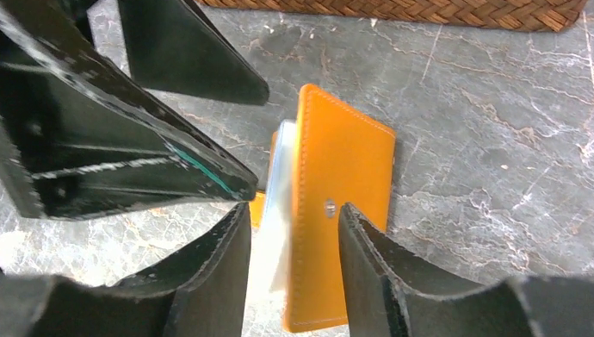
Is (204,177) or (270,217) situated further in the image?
(270,217)

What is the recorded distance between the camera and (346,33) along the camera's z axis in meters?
0.247

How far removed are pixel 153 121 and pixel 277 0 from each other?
0.164m

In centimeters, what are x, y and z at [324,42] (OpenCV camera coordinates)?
(1.9, -8.5, 25.1)

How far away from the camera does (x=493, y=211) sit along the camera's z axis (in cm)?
19.9

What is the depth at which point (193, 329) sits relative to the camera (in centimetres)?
6.3

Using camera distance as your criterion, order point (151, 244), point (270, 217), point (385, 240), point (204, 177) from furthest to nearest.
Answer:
point (151, 244), point (270, 217), point (204, 177), point (385, 240)

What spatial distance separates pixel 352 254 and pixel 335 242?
67mm

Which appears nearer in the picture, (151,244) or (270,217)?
(270,217)

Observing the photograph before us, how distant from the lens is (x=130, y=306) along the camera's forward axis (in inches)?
1.70

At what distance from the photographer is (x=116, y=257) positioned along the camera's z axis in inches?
10.67

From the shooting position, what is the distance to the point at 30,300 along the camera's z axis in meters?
0.033

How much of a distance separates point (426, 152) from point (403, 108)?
0.101ft

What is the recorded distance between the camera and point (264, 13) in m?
0.271

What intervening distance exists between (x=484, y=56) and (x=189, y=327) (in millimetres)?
220

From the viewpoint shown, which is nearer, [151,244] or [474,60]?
[474,60]

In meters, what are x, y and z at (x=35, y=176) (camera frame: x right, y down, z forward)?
(-0.088, 0.003, 0.125)

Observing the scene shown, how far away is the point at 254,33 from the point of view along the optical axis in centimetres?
27.1

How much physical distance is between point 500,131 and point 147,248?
0.787 ft

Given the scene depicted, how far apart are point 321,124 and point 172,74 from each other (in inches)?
3.58

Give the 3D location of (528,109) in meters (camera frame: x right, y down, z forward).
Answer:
(0.128, -0.033, 0.203)

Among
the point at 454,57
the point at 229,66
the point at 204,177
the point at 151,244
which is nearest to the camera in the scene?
the point at 204,177

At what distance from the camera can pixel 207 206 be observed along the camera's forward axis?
0.838 feet
